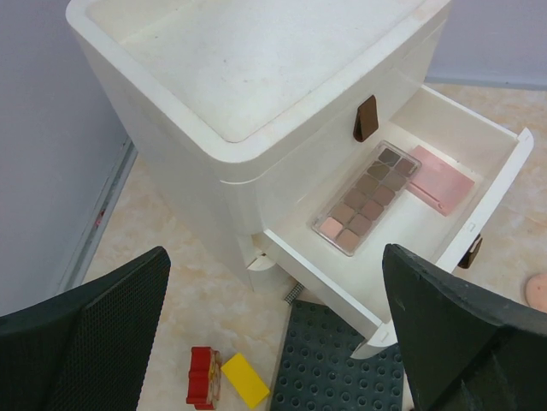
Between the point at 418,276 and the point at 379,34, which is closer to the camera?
the point at 418,276

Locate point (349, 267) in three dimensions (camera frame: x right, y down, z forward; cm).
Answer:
(7.4, 6.0, 35.8)

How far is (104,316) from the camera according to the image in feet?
0.30

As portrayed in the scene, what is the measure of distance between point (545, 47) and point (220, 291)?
60.6cm

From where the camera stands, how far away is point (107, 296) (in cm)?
9.4

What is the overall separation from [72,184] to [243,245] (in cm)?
32.0

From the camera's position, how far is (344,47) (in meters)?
0.29

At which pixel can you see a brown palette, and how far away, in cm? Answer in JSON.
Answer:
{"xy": [360, 199], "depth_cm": 38.6}

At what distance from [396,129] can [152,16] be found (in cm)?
29.3

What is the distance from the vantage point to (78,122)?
511 mm

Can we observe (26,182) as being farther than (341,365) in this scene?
Yes

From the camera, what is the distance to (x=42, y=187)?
1.507 feet

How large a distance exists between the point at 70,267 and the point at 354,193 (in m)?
0.41

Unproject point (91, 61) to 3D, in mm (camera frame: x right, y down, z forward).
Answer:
(-143, -113, 289)

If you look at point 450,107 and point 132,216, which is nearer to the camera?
point 450,107

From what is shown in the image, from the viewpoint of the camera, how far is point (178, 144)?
261 mm

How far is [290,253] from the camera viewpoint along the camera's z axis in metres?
0.30

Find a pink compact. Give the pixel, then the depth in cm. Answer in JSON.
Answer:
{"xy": [439, 178], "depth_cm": 39.6}

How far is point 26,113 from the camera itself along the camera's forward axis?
420mm
